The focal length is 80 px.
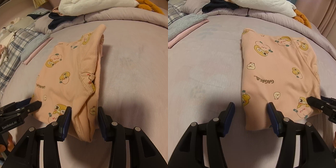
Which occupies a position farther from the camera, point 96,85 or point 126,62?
point 126,62

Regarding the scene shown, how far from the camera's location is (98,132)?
96 mm

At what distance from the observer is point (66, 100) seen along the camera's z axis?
124mm

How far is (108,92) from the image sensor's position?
123 mm

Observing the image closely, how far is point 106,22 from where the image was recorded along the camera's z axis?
1.028ft

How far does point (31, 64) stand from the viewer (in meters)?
0.356

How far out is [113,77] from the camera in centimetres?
13.4

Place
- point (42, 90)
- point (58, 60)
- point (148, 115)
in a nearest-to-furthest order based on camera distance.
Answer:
point (148, 115), point (42, 90), point (58, 60)

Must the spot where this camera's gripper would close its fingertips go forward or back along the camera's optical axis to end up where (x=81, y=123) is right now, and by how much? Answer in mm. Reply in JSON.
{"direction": "back", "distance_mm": 37}

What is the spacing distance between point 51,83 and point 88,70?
9.2 centimetres

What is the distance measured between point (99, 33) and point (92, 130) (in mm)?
149

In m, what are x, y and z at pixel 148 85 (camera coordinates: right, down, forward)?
(0.108, 0.001, 0.100)

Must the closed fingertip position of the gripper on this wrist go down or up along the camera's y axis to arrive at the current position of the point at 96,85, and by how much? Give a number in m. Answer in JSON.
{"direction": "up", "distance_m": 0.043}

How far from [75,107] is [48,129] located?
44mm

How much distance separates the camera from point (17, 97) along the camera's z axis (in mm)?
251

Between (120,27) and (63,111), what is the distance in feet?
1.158

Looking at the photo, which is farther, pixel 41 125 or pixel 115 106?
pixel 41 125

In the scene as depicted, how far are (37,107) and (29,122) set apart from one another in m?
0.061

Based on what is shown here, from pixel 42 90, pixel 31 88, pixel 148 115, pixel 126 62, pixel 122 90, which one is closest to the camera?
pixel 148 115

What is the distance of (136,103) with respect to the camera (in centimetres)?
9.6

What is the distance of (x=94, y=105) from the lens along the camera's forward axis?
0.312 ft

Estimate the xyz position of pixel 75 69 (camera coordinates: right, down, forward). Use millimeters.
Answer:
(-13, -24, 130)

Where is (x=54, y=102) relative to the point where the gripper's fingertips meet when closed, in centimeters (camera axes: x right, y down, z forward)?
(-5.7, -1.1, 0.9)

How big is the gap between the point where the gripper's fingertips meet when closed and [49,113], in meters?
0.070

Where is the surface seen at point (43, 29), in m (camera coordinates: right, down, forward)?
(-0.393, -0.539, 0.568)

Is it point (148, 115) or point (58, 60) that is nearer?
point (148, 115)
